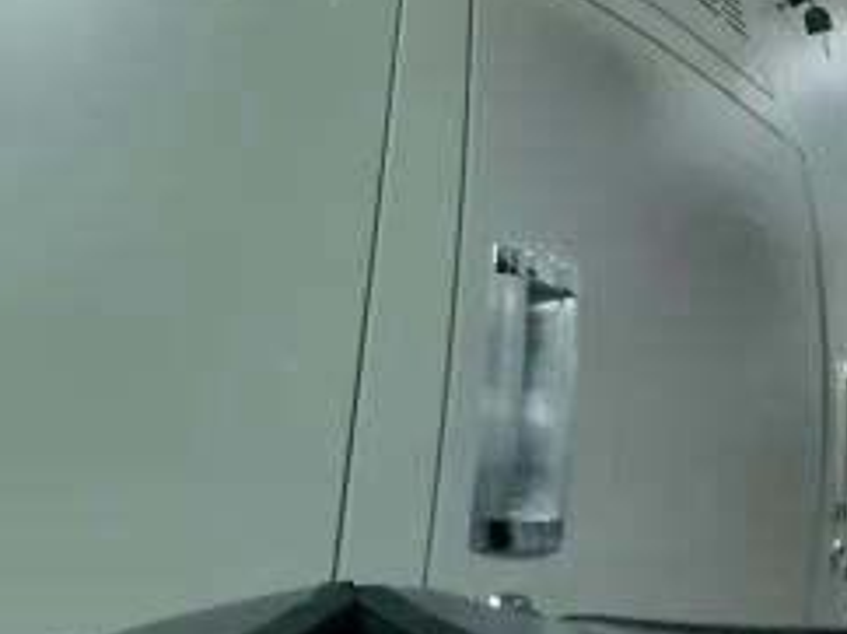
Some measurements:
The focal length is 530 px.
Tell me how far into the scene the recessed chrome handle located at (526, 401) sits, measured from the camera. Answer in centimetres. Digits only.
18.2
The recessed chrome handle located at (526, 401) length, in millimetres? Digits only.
112
